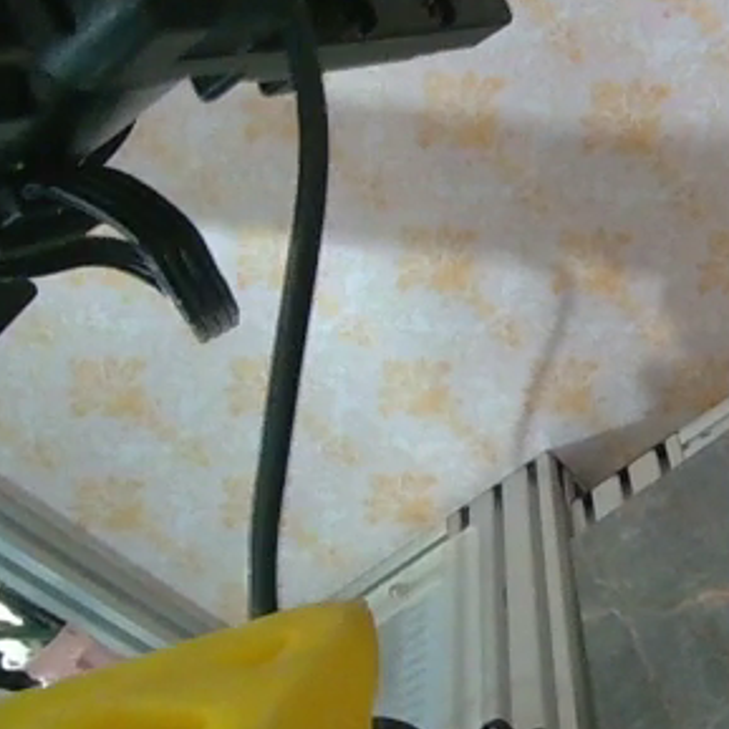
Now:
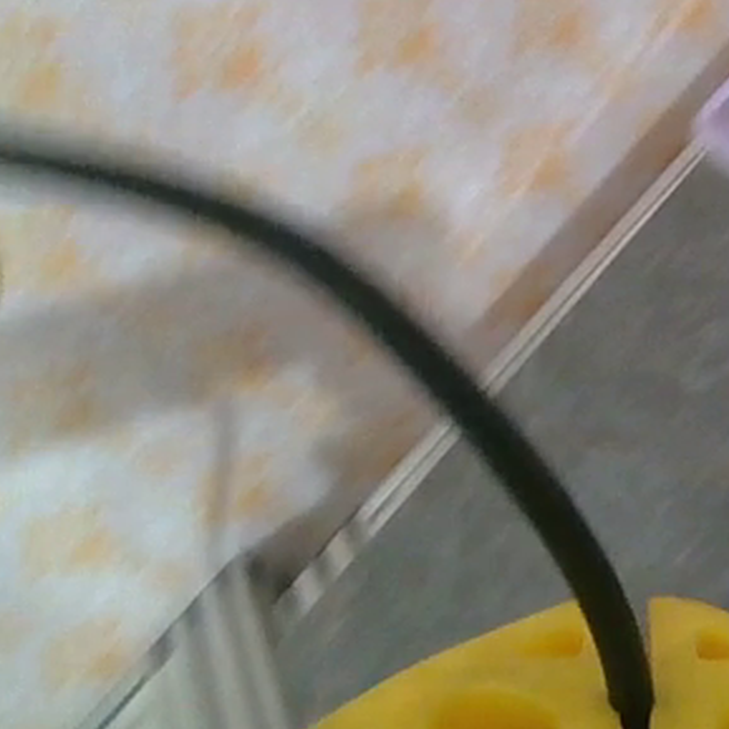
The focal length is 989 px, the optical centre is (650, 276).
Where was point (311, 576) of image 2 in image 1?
[613, 486]
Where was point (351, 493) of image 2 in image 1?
[665, 422]
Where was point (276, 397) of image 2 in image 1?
[623, 307]
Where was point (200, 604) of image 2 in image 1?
[507, 485]
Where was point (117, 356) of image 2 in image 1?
[501, 229]
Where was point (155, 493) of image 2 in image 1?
[497, 367]
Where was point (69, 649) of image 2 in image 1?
[391, 489]
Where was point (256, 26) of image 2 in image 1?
out of view
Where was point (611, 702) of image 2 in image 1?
on the gripper
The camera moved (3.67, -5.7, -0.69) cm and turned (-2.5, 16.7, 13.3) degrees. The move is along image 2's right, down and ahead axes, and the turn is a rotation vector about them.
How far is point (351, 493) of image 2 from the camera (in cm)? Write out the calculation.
In image 1: (665, 422)
Lens distortion: small
Corrected for the turn = (665, 422) rotated by (2.5, -16.7, -13.3) degrees = (403, 409)
Disparity in y = 409 − 493 = -84 px
Pixels from centre = 409 − 276 = 133 px
Depth = (focal length × move down − pixels from centre × move ahead) / disparity = (989 × (-5.7) − 133 × (-0.69)) / (-84) = (-5637.3 − (-91.77)) / (-84) = -5545.53 / (-84) = 66.0 cm
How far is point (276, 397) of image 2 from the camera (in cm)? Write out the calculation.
In image 1: (623, 307)
Lens distortion: small
Corrected for the turn = (623, 307) rotated by (2.5, -16.7, -13.3) degrees = (330, 305)
Disparity in y = 305 − 397 = -92 px
Pixels from centre = 305 − 276 = 29 px
Depth = (focal length × move down − pixels from centre × move ahead) / disparity = (989 × (-5.7) − 29 × (-0.69)) / (-92) = (-5637.3 − (-20.01)) / (-92) = -5617.29 / (-92) = 61.1 cm
